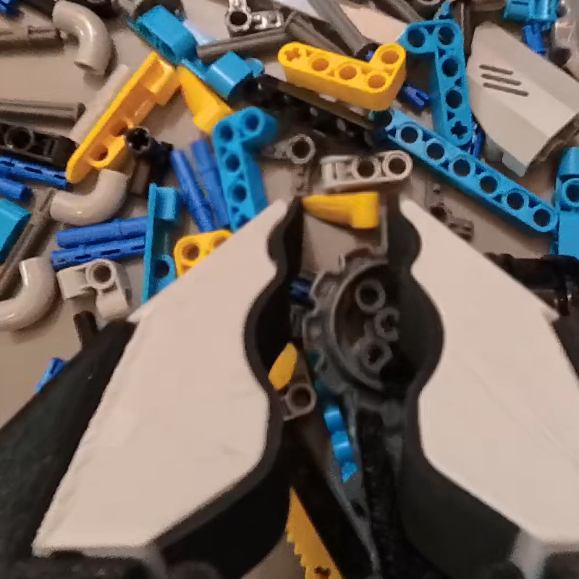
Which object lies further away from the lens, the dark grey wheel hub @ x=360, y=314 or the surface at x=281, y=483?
The dark grey wheel hub @ x=360, y=314

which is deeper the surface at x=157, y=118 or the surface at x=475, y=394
The surface at x=157, y=118

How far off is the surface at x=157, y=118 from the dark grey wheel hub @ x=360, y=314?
About 7.8 cm

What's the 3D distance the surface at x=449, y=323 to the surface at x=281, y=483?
About 3.6 cm

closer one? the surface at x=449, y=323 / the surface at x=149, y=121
The surface at x=449, y=323

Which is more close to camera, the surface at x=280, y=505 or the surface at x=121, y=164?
The surface at x=280, y=505

